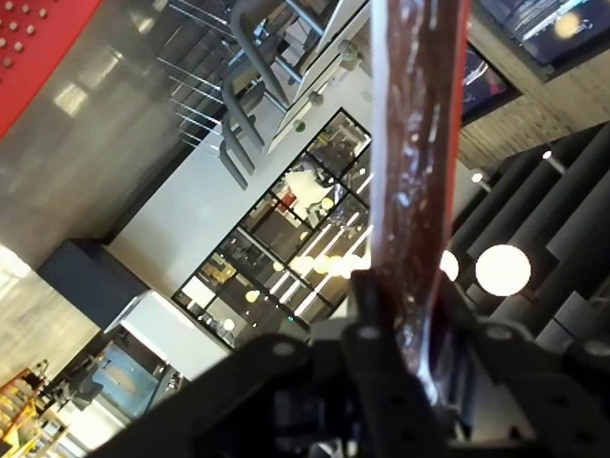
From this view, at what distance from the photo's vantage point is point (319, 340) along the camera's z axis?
133 mm

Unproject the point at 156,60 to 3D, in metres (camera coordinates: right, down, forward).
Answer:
(-0.857, -0.972, 3.457)

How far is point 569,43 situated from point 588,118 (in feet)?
2.030

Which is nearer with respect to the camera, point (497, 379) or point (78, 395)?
point (497, 379)

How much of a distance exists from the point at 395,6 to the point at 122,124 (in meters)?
3.977

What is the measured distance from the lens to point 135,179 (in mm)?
5138

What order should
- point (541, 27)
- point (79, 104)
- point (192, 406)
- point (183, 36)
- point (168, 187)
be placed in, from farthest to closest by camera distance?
point (168, 187), point (541, 27), point (183, 36), point (79, 104), point (192, 406)

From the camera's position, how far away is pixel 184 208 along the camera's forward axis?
5.727 meters

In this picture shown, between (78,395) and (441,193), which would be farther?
(78,395)

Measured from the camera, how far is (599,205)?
3.611 m

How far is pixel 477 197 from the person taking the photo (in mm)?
5693

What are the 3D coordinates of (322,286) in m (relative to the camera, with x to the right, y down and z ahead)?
(0.176, 0.588, 6.074)

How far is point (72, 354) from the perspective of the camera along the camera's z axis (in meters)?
6.075

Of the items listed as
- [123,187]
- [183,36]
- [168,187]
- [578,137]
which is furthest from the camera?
[168,187]

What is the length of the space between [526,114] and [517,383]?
5004 mm

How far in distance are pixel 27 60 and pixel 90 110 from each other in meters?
3.113

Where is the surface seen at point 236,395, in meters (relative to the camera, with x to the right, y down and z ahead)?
(-0.012, 0.029, 0.104)

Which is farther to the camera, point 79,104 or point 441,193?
point 79,104

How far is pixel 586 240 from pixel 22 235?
141.07 inches

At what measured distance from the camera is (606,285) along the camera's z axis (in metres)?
3.415

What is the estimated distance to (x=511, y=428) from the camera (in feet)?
0.322

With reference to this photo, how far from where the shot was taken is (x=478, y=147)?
5.602 m

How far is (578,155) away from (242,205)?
296.7cm
